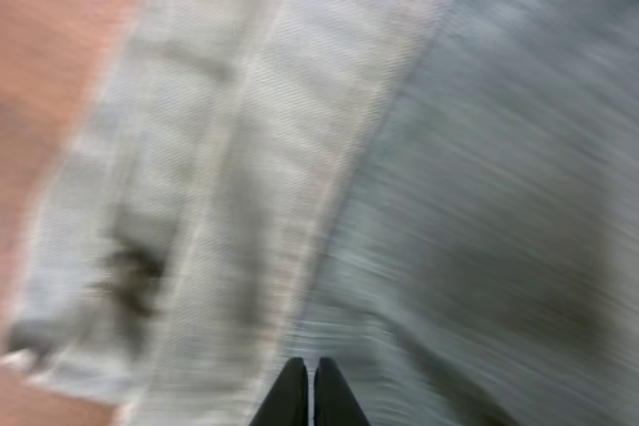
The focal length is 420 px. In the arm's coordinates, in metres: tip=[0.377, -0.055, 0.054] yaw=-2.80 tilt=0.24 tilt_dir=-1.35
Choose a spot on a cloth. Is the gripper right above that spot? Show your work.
Cloth: pixel (492, 267)
Spot straight below the gripper: (309, 306)
Offset right in the picture ~ 0.058 m
Offset up in the picture ~ 0.014 m
Picture right, in the arm's axes = (cos(yaw), sin(yaw)) = (cos(-2.80), sin(-2.80)) = (-0.942, -0.335)
Picture up, in the arm's axes = (-sin(yaw), cos(yaw)) = (0.335, -0.942)
Move = offset right * picture right + offset up * picture up = 0.058 * (-0.942, -0.335) + 0.014 * (0.335, -0.942) = (-0.050, -0.033) m
New position = tip + move = (0.377, -0.055) + (-0.050, -0.033) = (0.327, -0.088) m
Distance to move = sqrt((-0.050)**2 + (-0.033)**2) = 0.060 m
Lined up (within 0.02 m)? 0.060 >= 0.02, so no
